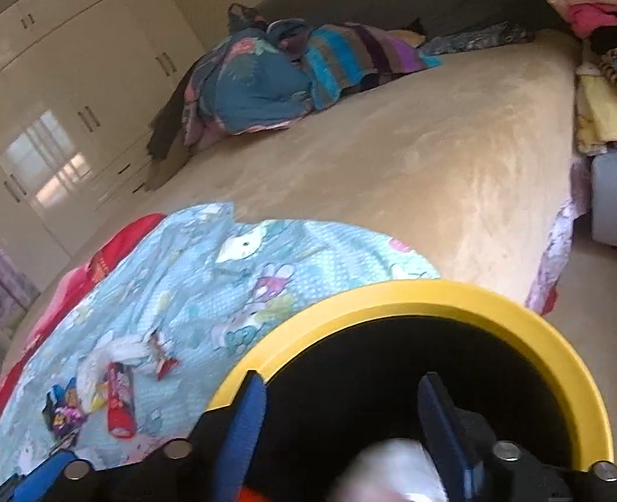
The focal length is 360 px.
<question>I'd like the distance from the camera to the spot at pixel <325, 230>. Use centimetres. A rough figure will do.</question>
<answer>I'd estimate 43 cm.</answer>
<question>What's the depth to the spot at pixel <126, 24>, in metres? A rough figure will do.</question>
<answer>The camera is 2.34 m from the spot at pixel <126, 24>.</answer>
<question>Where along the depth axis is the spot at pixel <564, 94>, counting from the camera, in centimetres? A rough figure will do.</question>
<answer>About 57 cm from the camera.</answer>
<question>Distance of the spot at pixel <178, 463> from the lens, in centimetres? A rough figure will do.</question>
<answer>Its depth is about 7 cm.</answer>
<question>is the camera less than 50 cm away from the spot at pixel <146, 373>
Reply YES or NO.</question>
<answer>YES.</answer>
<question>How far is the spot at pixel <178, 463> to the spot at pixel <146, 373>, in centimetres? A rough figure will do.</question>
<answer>My estimate is 37 cm.</answer>
